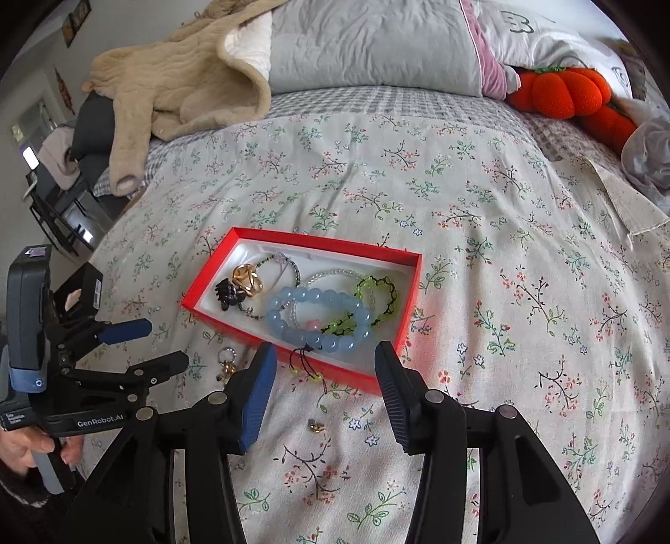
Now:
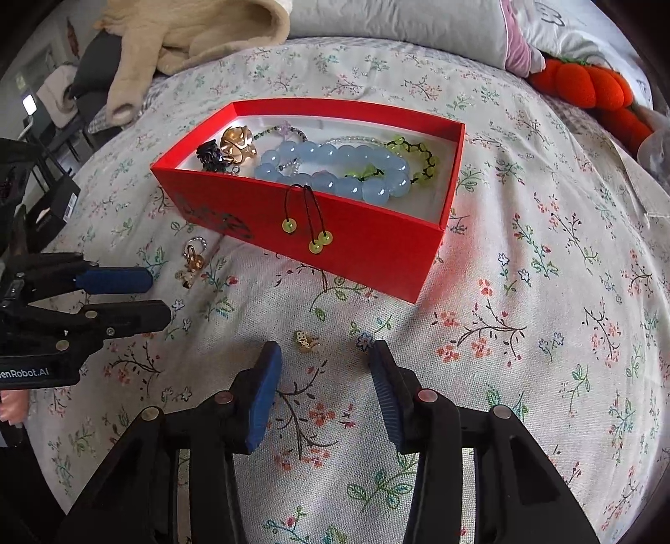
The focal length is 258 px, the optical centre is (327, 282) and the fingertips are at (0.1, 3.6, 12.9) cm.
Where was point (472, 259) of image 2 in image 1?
[433, 357]
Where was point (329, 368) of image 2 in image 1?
[333, 444]
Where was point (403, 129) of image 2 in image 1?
[373, 261]
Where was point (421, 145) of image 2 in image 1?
[386, 279]
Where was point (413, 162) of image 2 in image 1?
[381, 295]
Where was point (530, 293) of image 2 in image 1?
[483, 373]
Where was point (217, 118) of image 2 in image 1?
[224, 245]
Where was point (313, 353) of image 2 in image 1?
[321, 434]
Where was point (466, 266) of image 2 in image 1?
[427, 364]
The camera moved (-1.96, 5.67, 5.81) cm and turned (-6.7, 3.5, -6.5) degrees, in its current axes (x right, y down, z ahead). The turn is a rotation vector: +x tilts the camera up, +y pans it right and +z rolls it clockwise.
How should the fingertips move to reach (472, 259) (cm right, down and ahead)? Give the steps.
In image 1: (433, 357)
Lens distortion: too large to triangulate
Depth by eye ≈ 13.4 cm
Right of the camera ≈ 8.6 cm
Down from the camera ≈ -1.4 cm
Offset = (right, down, depth) − fingertips = (8.6, -1.4, 13.4) − (0.1, 3.6, 12.9) = (8.5, -5.0, 0.5) cm
Between the fingers? no
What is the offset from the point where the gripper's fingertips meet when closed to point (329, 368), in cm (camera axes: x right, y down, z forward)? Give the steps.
In image 1: (333, 444)
Lens distortion: too large to triangulate
Depth by eye ≈ 11.3 cm
Right of the camera = (x − centre x) × depth / focal length = (329 − 327) × 11.3 / 258 = 0.1 cm
Down from the camera = (y − centre y) × depth / focal length = (368 − 282) × 11.3 / 258 = 3.8 cm
Offset = (right, down, depth) − fingertips = (0.1, 3.8, 11.3) − (0.1, 3.6, 12.9) = (0.0, 0.2, -1.6) cm
Between the fingers? yes
